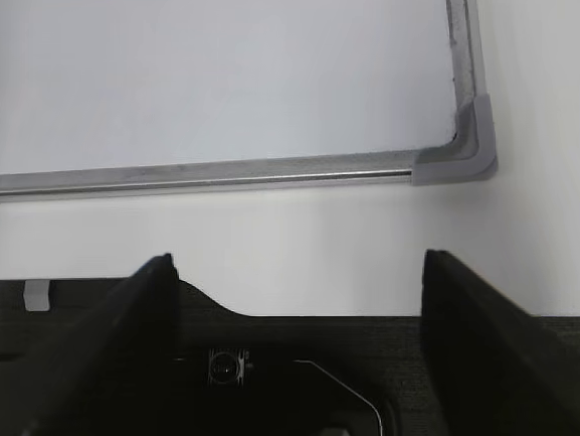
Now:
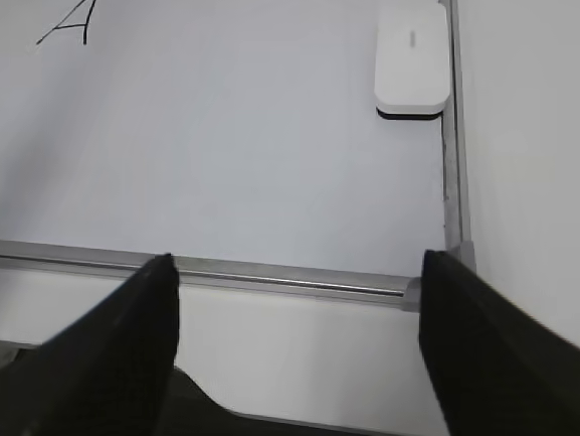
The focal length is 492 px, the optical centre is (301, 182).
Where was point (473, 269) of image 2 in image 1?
[491, 128]
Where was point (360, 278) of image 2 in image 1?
[361, 159]
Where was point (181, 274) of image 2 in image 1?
[163, 184]
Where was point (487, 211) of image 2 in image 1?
[504, 51]
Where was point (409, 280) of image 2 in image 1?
[417, 153]
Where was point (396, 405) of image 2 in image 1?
[415, 287]
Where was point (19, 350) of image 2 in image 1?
[19, 287]
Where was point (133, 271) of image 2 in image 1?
[110, 189]
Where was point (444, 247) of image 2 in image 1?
[455, 105]
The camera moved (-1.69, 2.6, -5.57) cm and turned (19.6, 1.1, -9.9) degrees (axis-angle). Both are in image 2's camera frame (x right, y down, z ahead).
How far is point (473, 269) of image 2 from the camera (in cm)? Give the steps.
In image 1: (491, 128)
Lens distortion: small
Corrected for the turn = (491, 128) rotated by (-19.6, -1.1, 9.9) degrees = (478, 332)
Disparity in y = 332 − 269 = 63 px
Pixels from centre = 332 − 182 = 150 px
Depth = (focal length × move down − pixels from centre × move ahead) ÷ disparity = (492 × 2.6 − 150 × (-5.57)) ÷ 63 = (1279.2 − (-835.5)) ÷ 63 = 2114.7 ÷ 63 = 33.6 cm
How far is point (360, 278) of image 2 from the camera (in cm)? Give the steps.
In image 1: (361, 159)
Lens distortion: small
Corrected for the turn = (361, 159) rotated by (-19.6, -1.1, 9.9) degrees = (342, 341)
Disparity in y = 341 − 278 = 63 px
Pixels from centre = 341 − 182 = 159 px
Depth = (focal length × move down − pixels from centre × move ahead) ÷ disparity = (492 × 2.6 − 159 × (-5.57)) ÷ 63 = (1279.2 − (-885.63)) ÷ 63 = 2164.83 ÷ 63 = 34.4 cm
